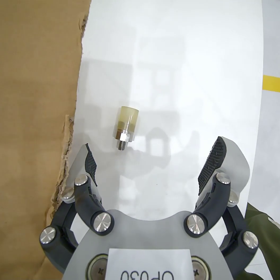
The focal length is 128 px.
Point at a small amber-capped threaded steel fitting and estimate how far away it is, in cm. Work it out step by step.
Location: (126, 127)
Edge pixels: (120, 150), (130, 107)
Span in the image = √((130 - 120)² + (150 - 107)²) = 44 px
Physical span ≈ 6.2 cm
Distance from the camera = focal length · physical span / span in the image = 128 · 6.2 / 44 = 18.0 cm
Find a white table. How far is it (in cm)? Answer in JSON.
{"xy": [176, 53], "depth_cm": 18.5}
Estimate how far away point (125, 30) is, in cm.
18.3
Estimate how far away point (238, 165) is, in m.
0.080
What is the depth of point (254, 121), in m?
0.189
